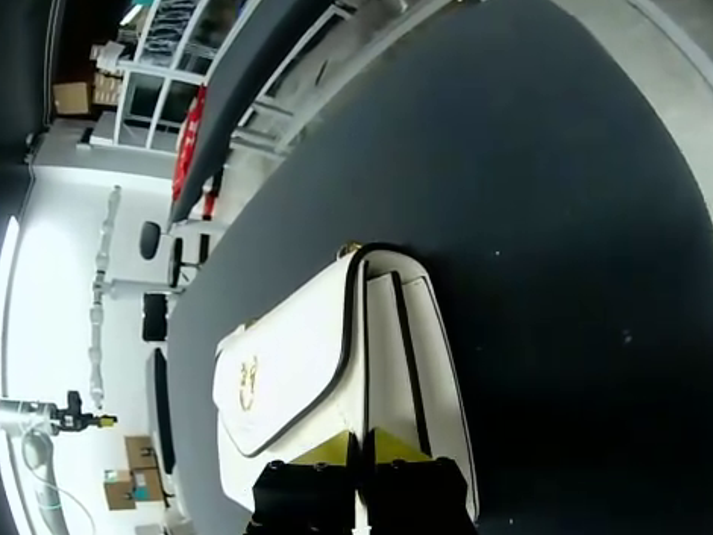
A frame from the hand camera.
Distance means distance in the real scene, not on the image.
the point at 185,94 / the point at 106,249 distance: 260cm.
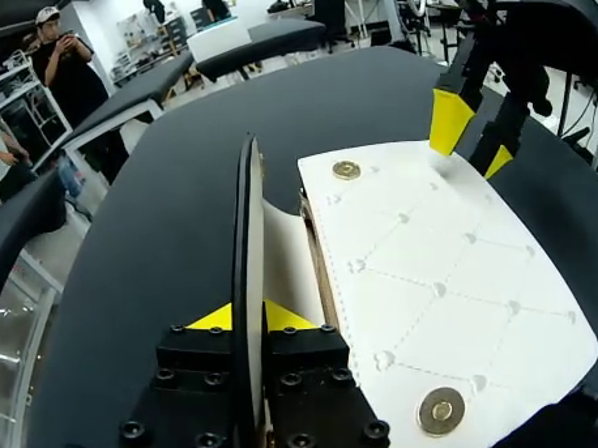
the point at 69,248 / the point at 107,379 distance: 228cm.
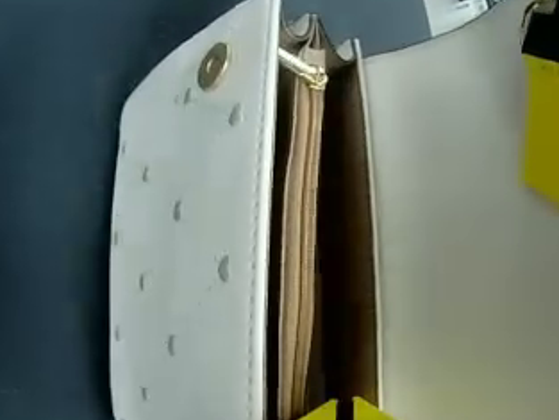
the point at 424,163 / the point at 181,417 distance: 13cm.
